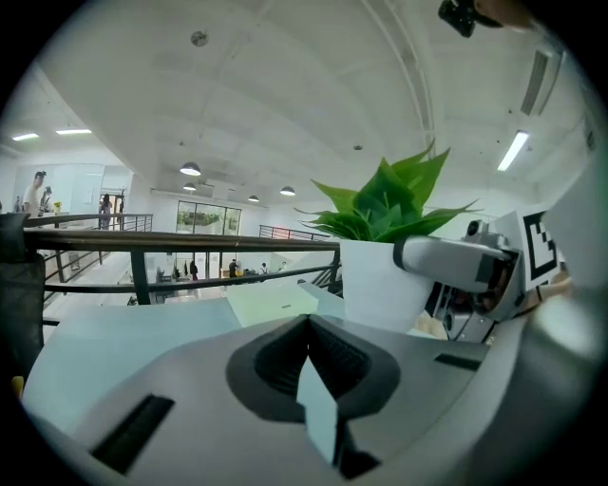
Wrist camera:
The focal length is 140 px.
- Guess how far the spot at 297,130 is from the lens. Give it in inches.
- That's 121 in.
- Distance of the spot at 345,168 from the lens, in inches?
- I'd say 170 in.
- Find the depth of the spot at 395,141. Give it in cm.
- Around 269 cm.
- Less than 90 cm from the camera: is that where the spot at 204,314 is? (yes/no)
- yes
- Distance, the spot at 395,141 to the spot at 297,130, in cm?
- The distance is about 246 cm.
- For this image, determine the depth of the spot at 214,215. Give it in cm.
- Looks like 639 cm.
